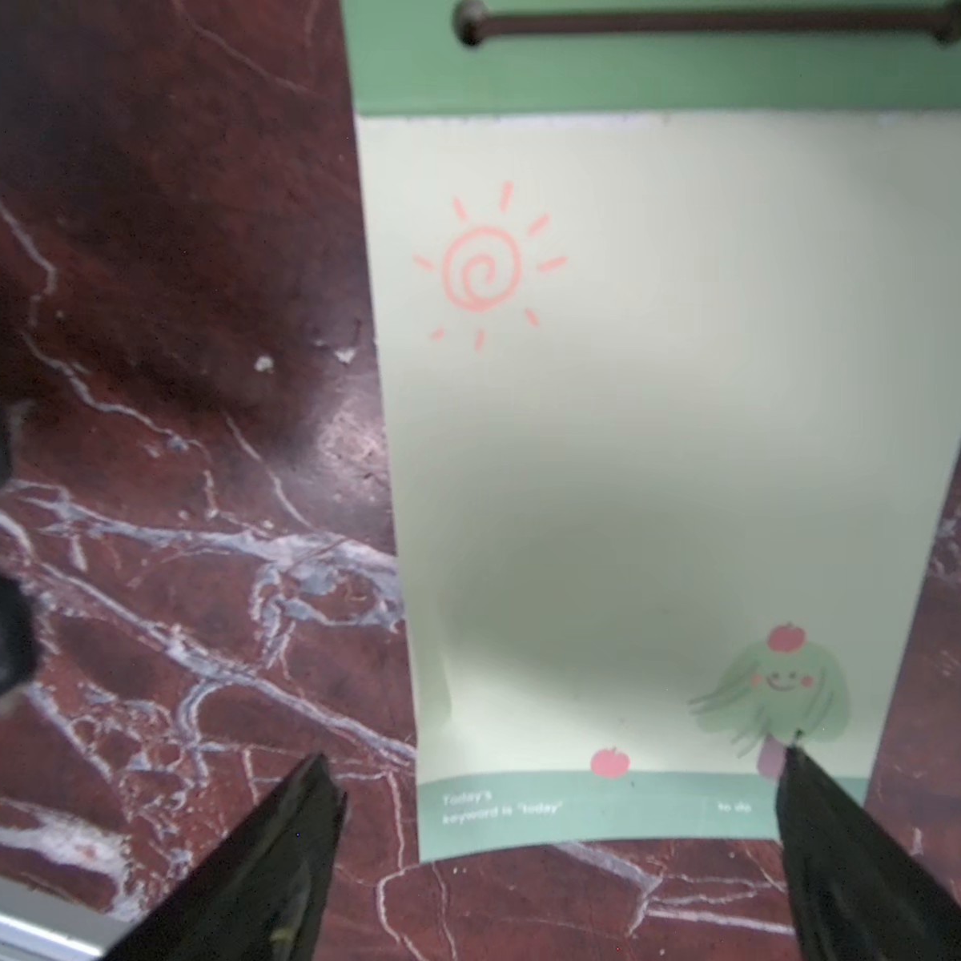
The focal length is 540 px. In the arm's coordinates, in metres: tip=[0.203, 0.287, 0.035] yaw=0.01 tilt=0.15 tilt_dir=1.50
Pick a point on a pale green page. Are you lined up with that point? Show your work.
Pale green page: at (642, 331)
Spot straight below the gripper: (555, 732)
Error right in the image ≈ 0.013 m
Error up in the image ≈ 0.072 m
Image right, in the arm's axes = (cos(yaw), sin(yaw)) = (cos(0.01), sin(0.01)) = (1.000, 0.010)
Image up, in the arm's axes = (-sin(yaw), cos(yaw)) = (-0.010, 1.000)
Move = error right * image right + error up * image up = 0.013 * (1.000, 0.010) + 0.072 * (-0.010, 1.000) = (0.012, 0.072) m
Goal = tip + move = (0.203, 0.287) + (0.012, 0.072) = (0.215, 0.359) m
Length of the move = sqrt(0.012^2 + 0.072^2) = 0.073 m
Lined up (within 0.02 m)? 0.073 >= 0.02, so no
